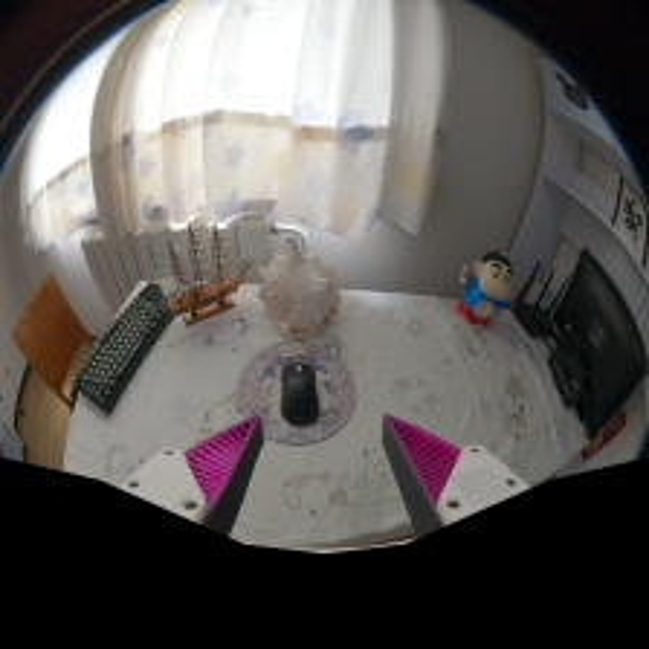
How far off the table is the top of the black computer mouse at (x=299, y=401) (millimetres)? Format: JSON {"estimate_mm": 26}
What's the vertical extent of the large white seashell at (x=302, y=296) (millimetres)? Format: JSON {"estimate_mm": 145}
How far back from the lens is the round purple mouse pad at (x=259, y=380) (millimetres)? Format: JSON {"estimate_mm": 464}
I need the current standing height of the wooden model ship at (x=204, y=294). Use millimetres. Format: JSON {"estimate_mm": 175}
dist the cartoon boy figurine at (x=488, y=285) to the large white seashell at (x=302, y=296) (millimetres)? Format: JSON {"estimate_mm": 470}
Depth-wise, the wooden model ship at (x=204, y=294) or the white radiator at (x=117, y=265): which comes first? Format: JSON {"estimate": "wooden model ship"}
